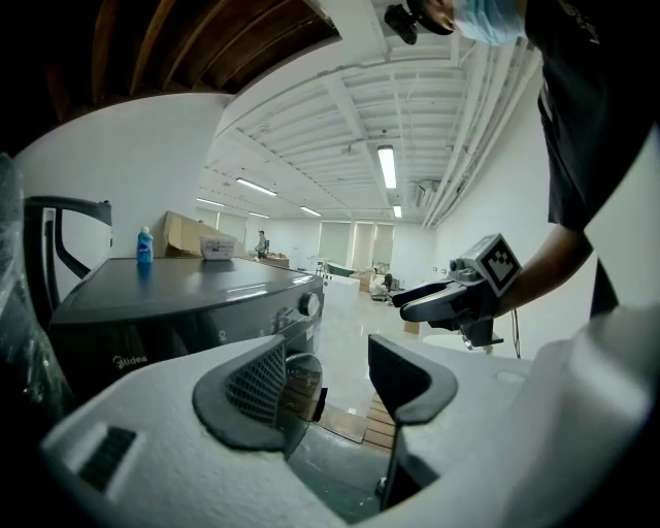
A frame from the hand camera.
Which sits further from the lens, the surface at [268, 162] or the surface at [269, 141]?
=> the surface at [268, 162]
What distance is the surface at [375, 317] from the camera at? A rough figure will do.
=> 3.0 m
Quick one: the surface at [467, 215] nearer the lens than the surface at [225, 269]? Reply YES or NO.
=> NO
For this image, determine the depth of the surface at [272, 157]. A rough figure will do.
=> 2.5 m
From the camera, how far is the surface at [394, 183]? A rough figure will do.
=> 2.5 m
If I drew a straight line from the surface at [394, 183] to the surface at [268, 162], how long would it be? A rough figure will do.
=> 2.4 m
